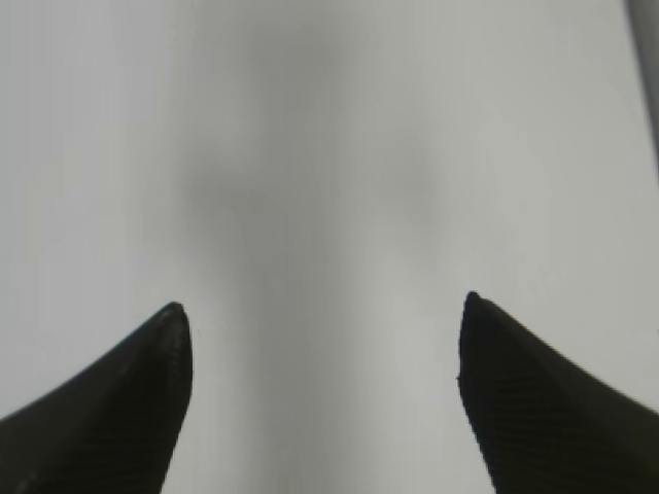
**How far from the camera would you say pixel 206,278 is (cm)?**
24.0 cm

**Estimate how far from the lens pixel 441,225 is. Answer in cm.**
25.8 cm

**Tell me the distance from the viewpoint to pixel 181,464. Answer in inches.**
9.4 in

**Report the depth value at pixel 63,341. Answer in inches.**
9.1 in

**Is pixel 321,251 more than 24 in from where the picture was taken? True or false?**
false

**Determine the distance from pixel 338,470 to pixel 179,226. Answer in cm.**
14.1 cm

